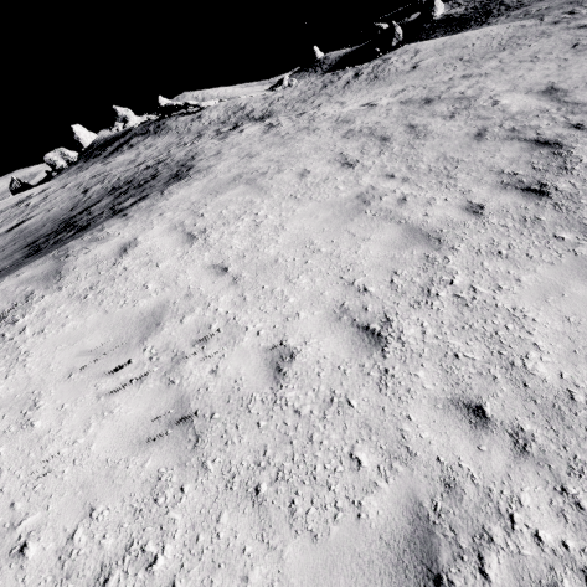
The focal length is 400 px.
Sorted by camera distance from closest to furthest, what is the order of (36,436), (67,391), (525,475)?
(525,475) → (36,436) → (67,391)

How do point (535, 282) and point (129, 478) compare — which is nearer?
point (129, 478)

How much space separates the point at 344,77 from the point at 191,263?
2550cm

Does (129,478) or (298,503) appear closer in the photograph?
(298,503)

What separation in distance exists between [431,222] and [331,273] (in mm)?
1886

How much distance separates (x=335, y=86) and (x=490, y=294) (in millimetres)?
25041

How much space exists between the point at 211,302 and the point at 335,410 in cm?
262

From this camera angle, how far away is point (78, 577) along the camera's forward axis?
10.2 ft

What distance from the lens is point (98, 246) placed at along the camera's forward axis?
759 cm

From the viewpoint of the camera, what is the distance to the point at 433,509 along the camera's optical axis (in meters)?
2.87

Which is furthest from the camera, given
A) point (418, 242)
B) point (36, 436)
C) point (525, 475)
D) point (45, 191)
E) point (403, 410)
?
point (45, 191)

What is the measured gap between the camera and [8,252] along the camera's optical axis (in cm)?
1194

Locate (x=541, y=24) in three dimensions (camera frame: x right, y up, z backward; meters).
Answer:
(13.40, 14.51, -20.33)

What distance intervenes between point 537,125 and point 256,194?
6499 mm

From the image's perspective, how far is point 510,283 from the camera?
15.0 ft

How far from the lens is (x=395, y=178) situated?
26.1ft

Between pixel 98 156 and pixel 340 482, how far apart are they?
120 ft

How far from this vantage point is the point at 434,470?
3082 mm

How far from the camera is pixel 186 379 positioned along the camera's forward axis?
456cm

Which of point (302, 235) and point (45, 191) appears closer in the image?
point (302, 235)

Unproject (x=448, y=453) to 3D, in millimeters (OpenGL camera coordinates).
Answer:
(1281, -1314, -3162)

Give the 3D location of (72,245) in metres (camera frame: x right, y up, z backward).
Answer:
(-4.21, 0.93, -8.04)

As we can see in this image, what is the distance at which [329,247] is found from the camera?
20.2 ft
